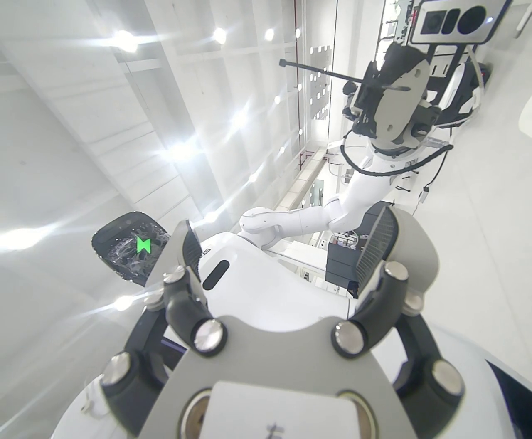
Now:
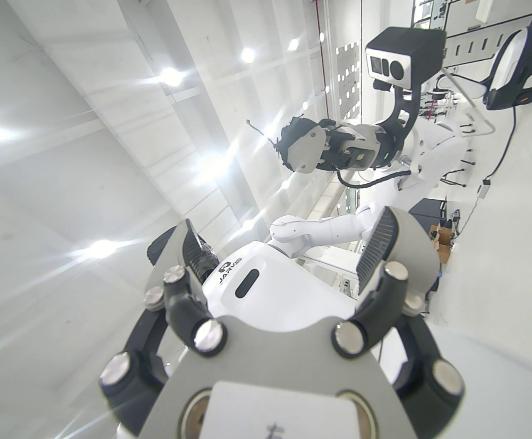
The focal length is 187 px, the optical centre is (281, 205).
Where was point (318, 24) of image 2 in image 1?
[295, 19]
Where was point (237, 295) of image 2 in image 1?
[204, 287]
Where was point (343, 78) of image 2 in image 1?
[315, 79]
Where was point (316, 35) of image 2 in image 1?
[292, 30]
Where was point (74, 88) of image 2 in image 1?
out of view
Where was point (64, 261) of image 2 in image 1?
out of view
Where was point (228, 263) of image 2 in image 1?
hidden
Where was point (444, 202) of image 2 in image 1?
[392, 204]
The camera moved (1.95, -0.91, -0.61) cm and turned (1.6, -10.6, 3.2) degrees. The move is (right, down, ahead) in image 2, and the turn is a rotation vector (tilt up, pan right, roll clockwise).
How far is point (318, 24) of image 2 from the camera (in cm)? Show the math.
Same point in image 1: (295, 19)
Lens distortion: small
Without the rotation = (295, 19) rotated by (-1.6, 10.6, -3.2) degrees = (319, 23)
Disparity in x = 319 − 318 = 1 px, too small to triangulate
Estimated depth ≈ 515.0 cm
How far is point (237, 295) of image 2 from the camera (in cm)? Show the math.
Same point in image 1: (204, 287)
Lens distortion: small
Without the rotation = (204, 287) rotated by (-1.6, 10.6, -3.2) degrees = (246, 292)
Disparity in x = 246 − 237 = 9 px, too small to triangulate
Estimated depth ≈ 38.0 cm
